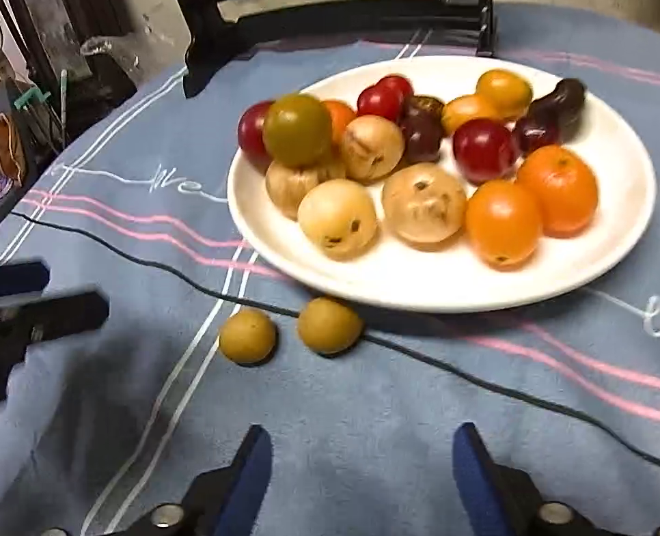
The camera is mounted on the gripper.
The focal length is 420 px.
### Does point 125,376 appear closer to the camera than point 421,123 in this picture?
yes

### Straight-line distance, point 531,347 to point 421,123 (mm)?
The distance is about 156mm.

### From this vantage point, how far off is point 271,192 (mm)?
Maybe 235mm.

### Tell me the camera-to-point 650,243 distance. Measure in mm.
It's 185mm away.

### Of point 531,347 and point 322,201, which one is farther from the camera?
Point 322,201 is further away.

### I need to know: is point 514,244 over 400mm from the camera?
no

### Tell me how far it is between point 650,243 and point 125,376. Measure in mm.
Estimated: 305mm.

